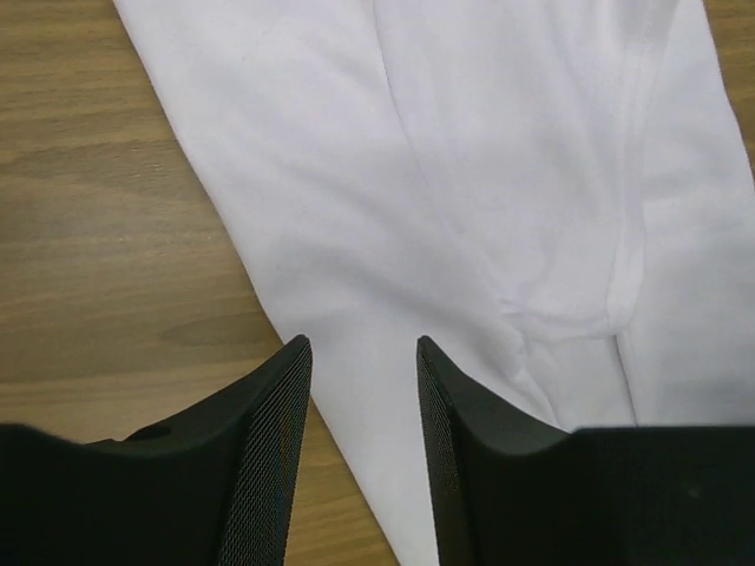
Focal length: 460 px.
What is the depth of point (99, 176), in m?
0.18
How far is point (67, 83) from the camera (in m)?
0.17
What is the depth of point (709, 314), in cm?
24.1
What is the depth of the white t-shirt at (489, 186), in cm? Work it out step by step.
Physical size ≈ 24.1 cm
Edge pixels: (256, 291), (721, 82)
Size in the image = √((721 − 256)² + (291 − 82)²) = 510 px
Distance from the camera = focal length × physical size ÷ size in the image = 460 × 24.1 ÷ 510 = 21.7 cm
